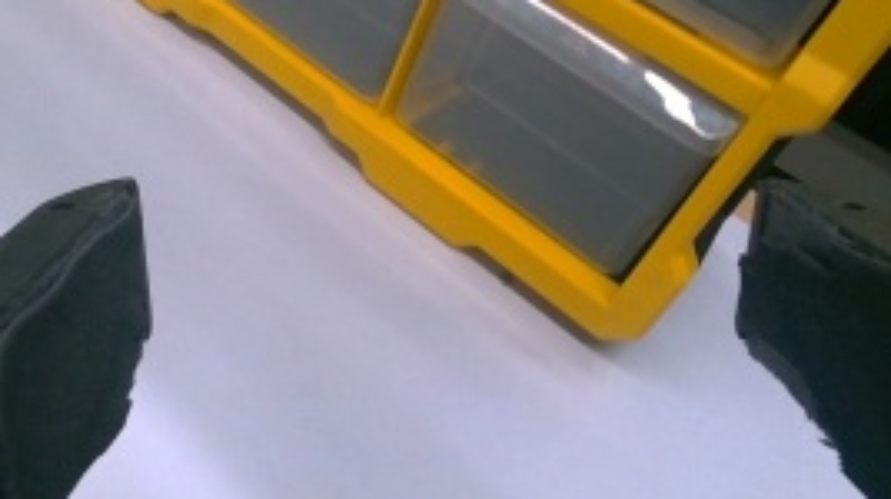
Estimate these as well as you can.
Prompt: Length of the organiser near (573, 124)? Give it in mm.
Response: 112 mm, roughly.

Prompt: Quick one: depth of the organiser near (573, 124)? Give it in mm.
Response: The camera is 260 mm from the organiser near (573, 124).

